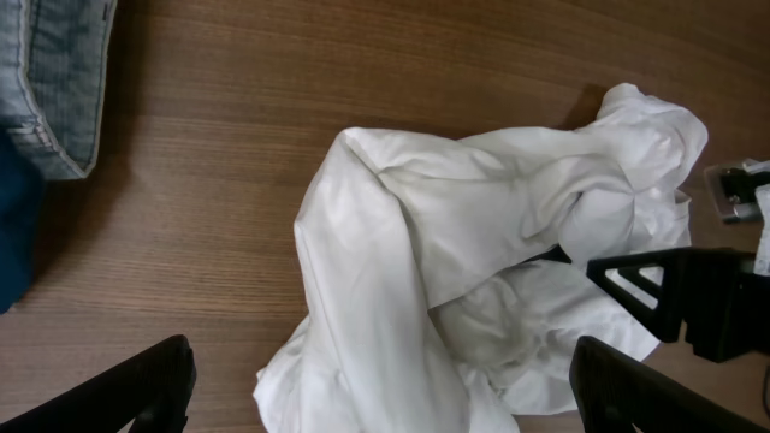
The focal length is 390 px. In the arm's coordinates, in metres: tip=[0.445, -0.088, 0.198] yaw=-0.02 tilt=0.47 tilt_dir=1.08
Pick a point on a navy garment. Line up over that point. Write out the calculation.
Navy garment: at (19, 175)
Going straight down, the gripper lands at: (327, 258)
Offset right in the image ≈ -0.157 m
Offset up in the image ≈ 0.049 m
Image right, in the arm's axes = (cos(yaw), sin(yaw)) = (cos(-0.02), sin(-0.02)) = (1.000, -0.020)
Image up, in the arm's axes = (-sin(yaw), cos(yaw)) = (0.020, 1.000)
Move = offset right * image right + offset up * image up = -0.157 * (1.000, -0.020) + 0.049 * (0.020, 1.000) = (-0.156, 0.052) m
Goal = tip + move = (0.445, -0.088) + (-0.156, 0.052) = (0.289, -0.036) m
Distance to move = sqrt((-0.156)^2 + 0.052^2) = 0.164 m
Lined up to begin with (within 0.02 m)? 0.164 >= 0.02, so no
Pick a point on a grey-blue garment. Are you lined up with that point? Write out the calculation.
Grey-blue garment: at (54, 30)
Going straight down, the gripper lands at: (327, 258)
Offset right in the image ≈ -0.159 m
Offset up in the image ≈ 0.135 m
Image right, in the arm's axes = (cos(yaw), sin(yaw)) = (cos(-0.02), sin(-0.02)) = (1.000, -0.020)
Image up, in the arm's axes = (-sin(yaw), cos(yaw)) = (0.020, 1.000)
Move = offset right * image right + offset up * image up = -0.159 * (1.000, -0.020) + 0.135 * (0.020, 1.000) = (-0.156, 0.138) m
Goal = tip + move = (0.445, -0.088) + (-0.156, 0.138) = (0.289, 0.050) m
Distance to move = sqrt((-0.156)^2 + 0.138^2) = 0.208 m
Lined up (within 0.02 m)? 0.208 >= 0.02, so no
